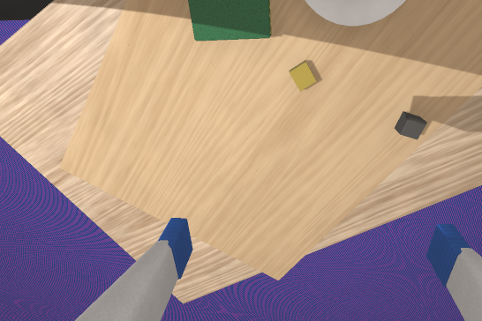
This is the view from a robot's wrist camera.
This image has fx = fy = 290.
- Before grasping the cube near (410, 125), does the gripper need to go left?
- no
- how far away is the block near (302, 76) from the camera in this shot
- about 14.7in
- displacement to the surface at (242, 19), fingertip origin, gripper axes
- 2.6in to the left, 3.2in up, 10.7in forward
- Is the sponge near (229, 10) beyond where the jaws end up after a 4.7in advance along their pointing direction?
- yes
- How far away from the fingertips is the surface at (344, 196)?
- about 14.0in
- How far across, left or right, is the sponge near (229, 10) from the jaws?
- 3.1in to the left
